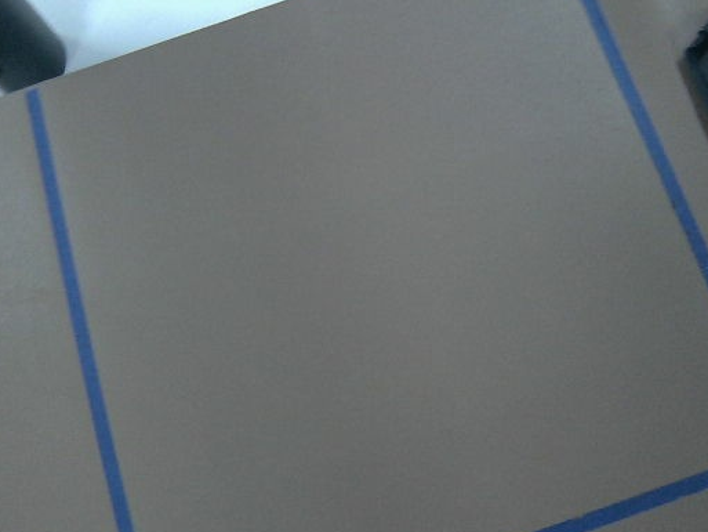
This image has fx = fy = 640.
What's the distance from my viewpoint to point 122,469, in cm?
40.7 cm.
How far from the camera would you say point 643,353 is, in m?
Approximately 0.406 m.
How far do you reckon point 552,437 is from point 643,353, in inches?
Around 3.1 in, point to point.
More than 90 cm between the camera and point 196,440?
Nope
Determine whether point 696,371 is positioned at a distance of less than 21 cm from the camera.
Nope
